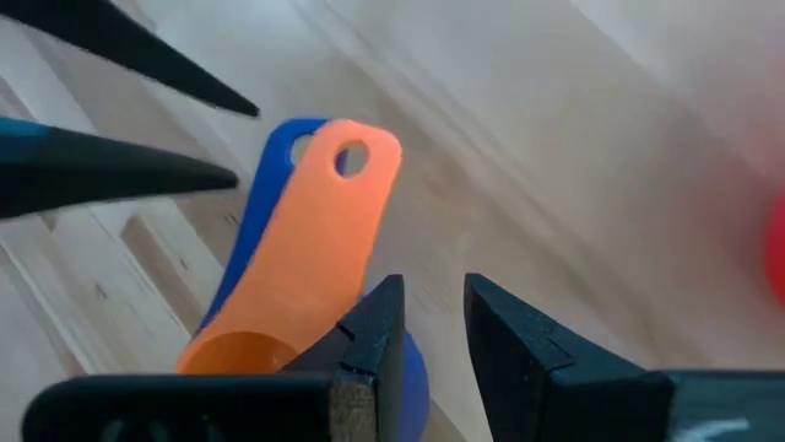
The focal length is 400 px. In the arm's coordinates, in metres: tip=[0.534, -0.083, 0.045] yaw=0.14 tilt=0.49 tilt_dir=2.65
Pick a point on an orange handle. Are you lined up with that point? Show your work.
Orange handle: pixel (298, 289)
Going straight down, the gripper lands at: (473, 264)
Error right in the image: about -0.032 m
Error up in the image: about 0.001 m
Image right, in the arm's axes = (cos(yaw), sin(yaw)) = (cos(0.14), sin(0.14)) = (0.990, 0.140)
Image up, in the arm's axes = (-sin(yaw), cos(yaw)) = (-0.140, 0.990)
Move = error right * image right + error up * image up = -0.032 * (0.990, 0.140) + 0.001 * (-0.140, 0.990) = (-0.032, -0.003) m
Target = tip + move = (0.534, -0.083) + (-0.032, -0.003) = (0.502, -0.086) m
Length of the move = sqrt((-0.032)^2 + (-0.003)^2) = 0.032 m
Lined up (within 0.02 m)? 0.032 >= 0.02, so no
